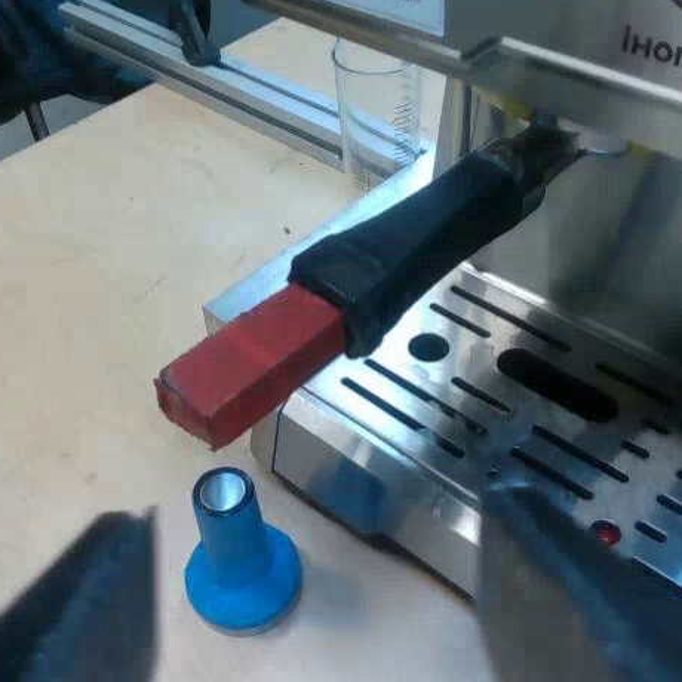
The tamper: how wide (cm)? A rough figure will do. 5 cm
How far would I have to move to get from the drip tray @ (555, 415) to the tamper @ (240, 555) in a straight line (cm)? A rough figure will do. 14 cm
